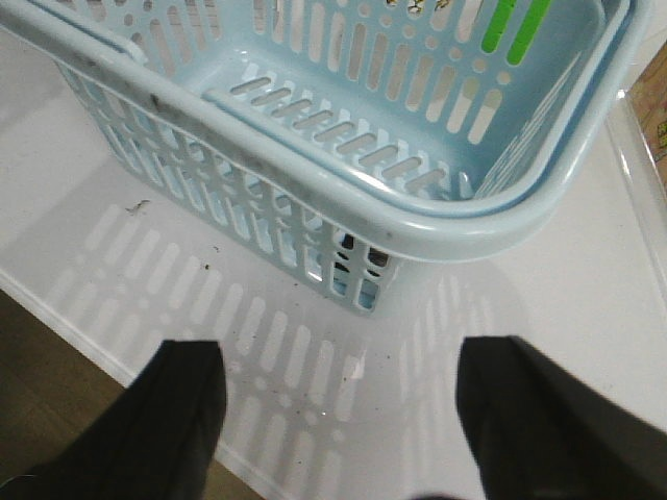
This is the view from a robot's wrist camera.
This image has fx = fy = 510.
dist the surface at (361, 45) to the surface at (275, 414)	27.8 cm
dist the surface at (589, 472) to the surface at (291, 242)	27.6 cm
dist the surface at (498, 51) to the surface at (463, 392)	29.3 cm
